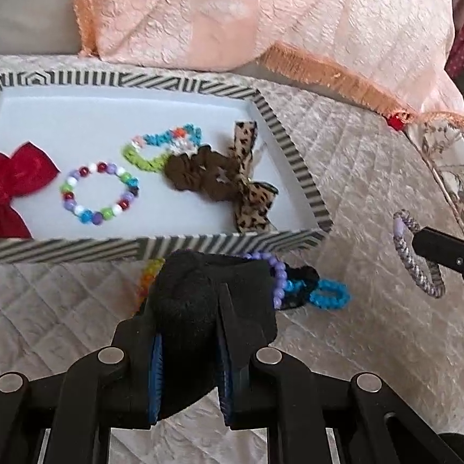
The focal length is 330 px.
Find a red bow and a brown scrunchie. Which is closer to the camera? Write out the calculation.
Red bow: pixel (16, 176), depth: about 25.5 cm
Brown scrunchie: pixel (206, 171), depth: about 30.8 cm
Depths: 25.5 < 30.8
Answer: red bow
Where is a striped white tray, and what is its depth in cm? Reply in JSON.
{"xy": [73, 122], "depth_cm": 33.8}
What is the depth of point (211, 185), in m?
0.305
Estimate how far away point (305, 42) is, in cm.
45.6
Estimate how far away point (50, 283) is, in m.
0.231
